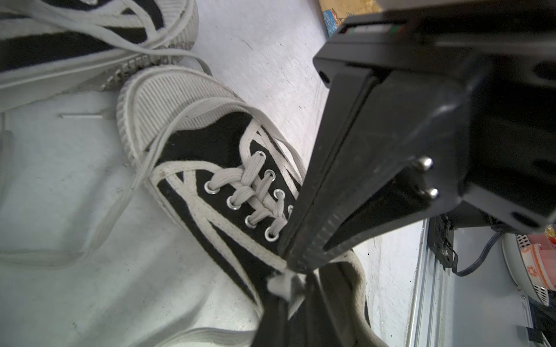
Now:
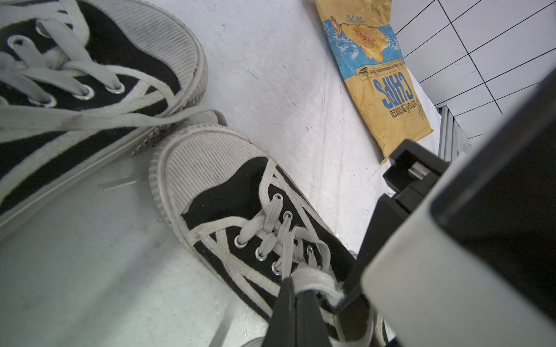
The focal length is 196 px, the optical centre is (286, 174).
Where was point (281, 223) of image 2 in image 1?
[260, 179]
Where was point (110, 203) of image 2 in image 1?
[69, 135]
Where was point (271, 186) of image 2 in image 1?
[254, 142]
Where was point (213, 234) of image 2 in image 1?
[180, 173]
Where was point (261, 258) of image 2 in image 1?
[233, 206]
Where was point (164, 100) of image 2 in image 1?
[143, 29]
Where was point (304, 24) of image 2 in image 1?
[305, 12]
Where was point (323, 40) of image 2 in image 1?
[322, 30]
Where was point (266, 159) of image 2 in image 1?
[251, 116]
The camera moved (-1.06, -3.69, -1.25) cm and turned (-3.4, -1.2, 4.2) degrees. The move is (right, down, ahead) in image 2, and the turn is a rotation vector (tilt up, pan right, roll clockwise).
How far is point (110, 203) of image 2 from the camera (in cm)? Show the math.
Match in image 1: (69, 135)
Lens distortion: small
With the camera's turn undone = (69, 135) rotated by (3.4, 1.2, -4.2) degrees = (73, 140)
Parallax in y = 140 - 203 = -63 px
Pixels from centre = 140 - 174 = -34 px
Depth = (focal length * move down - pixels from centre * move ahead) / parallax = (196 * (-3.69) - (-34) * (-1.25)) / (-63) = (-723.24 - 42.5) / (-63) = -765.74 / (-63) = 12.2 cm
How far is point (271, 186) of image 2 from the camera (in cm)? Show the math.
Match in image 1: (254, 142)
Lens distortion: small
With the camera's turn undone = (254, 142) rotated by (3.4, 1.2, -4.2) degrees = (255, 132)
Parallax in y = 132 - 186 = -54 px
Pixels from centre = 132 - 174 = -42 px
Depth = (focal length * move down - pixels from centre * move ahead) / parallax = (196 * (-3.69) - (-42) * (-1.25)) / (-54) = (-723.24 - 52.5) / (-54) = -775.74 / (-54) = 14.4 cm
